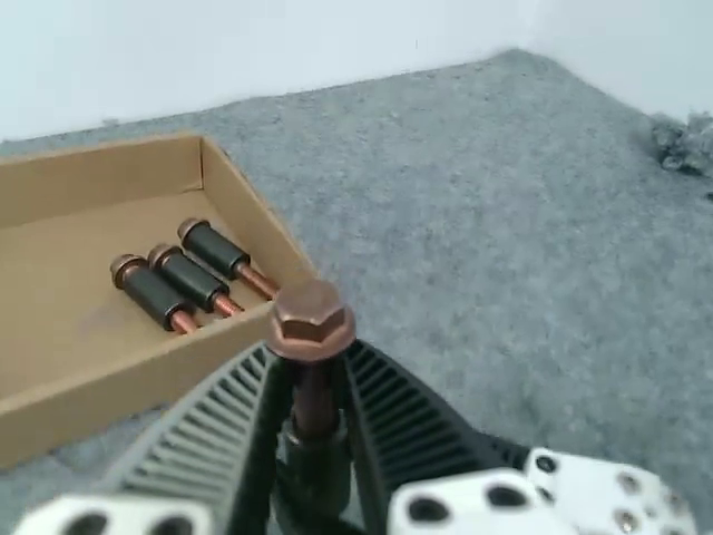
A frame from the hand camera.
Can you measure the copper bolt at (312, 323) to pixel (481, 488)? A rough figure will do.
52 millimeters
Find the depth of pixel (22, 412). A rough figure will do.
220 millimeters
In this picture, how far from the camera is the copper bolt at (312, 323)? A rough figure will do.
114 millimeters
Which is closer: pixel (481, 488), pixel (308, 467)?
pixel (481, 488)
Who's farther from the camera here, pixel (403, 482) or pixel (16, 438)?
pixel (16, 438)
From the camera, how far is pixel (225, 498)? A rough figure will do.
79 millimeters
